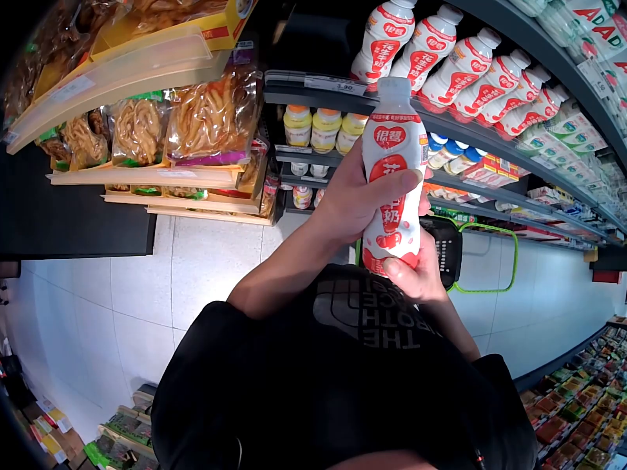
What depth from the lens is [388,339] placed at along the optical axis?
0.816 ft

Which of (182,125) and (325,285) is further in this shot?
(182,125)

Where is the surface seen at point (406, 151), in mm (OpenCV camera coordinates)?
(78, -73, 187)

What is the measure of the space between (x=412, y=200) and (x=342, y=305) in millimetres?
161

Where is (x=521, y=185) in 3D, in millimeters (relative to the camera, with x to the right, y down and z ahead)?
(818, -207, 675)

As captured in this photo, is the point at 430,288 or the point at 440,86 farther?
the point at 440,86

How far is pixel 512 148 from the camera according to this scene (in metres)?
0.383

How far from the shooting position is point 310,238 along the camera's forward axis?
0.265m

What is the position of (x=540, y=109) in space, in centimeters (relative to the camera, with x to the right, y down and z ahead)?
(40.1, -23.7, 24.2)

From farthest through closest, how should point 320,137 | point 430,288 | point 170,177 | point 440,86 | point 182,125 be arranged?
point 320,137
point 170,177
point 182,125
point 440,86
point 430,288

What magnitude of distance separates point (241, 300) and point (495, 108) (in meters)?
0.553

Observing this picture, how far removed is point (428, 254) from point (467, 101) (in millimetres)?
297

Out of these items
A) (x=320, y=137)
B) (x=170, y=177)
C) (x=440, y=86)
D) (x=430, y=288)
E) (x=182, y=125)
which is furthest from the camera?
(x=320, y=137)

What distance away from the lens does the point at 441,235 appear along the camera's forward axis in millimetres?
1150

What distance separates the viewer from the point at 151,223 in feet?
3.928

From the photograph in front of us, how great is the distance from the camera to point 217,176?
0.464 m

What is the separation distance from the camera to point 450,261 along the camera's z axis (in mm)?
1053

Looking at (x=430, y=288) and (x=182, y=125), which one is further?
(x=182, y=125)

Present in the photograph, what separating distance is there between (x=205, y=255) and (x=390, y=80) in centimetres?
133.8

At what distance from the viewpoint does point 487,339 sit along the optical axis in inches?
52.69

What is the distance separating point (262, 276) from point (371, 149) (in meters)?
0.209

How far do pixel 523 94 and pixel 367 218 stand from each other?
0.369 meters

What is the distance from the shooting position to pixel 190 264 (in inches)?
49.27
